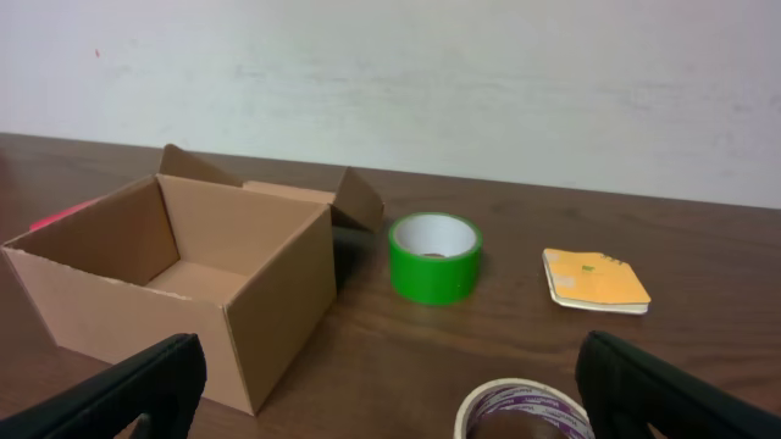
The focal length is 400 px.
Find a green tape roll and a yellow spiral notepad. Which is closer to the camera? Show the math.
Green tape roll: pixel (435, 238), depth: about 42.0 cm
Yellow spiral notepad: pixel (594, 284), depth: about 36.1 cm
Compare the depths: 36.1 < 42.0
Closer: yellow spiral notepad
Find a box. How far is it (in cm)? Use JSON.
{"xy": [193, 254], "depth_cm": 41.2}
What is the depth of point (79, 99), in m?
0.745
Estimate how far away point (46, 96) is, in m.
0.764
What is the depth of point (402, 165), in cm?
63.4
